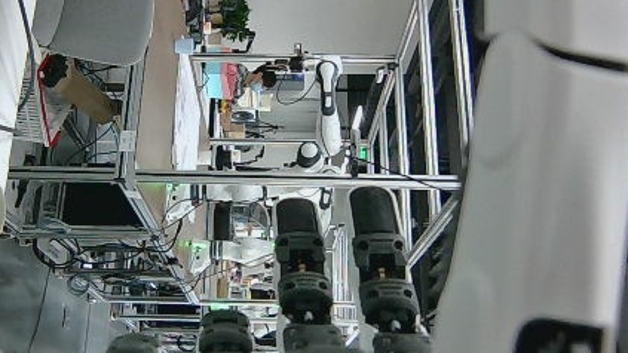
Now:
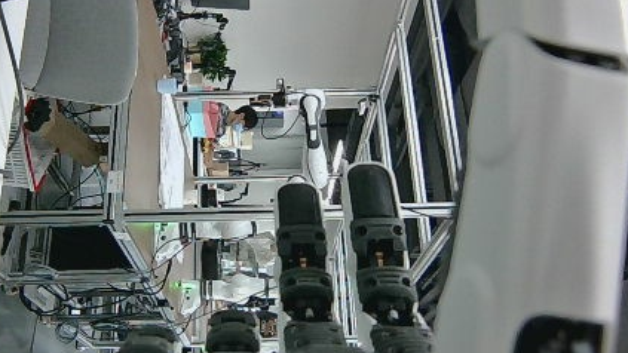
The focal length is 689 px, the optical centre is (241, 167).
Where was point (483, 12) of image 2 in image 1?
moved
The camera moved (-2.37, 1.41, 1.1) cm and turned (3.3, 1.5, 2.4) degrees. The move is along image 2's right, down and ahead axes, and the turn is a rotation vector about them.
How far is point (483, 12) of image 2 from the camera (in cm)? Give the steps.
Same point in image 1: it moved, so can't triangulate
Depth by eye ≈ 10.1 cm
